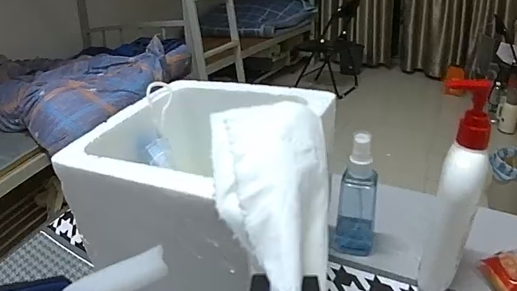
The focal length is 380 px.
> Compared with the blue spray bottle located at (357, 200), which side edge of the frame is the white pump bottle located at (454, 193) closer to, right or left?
Right.
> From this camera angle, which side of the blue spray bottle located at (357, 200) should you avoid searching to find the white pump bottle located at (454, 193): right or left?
Left.
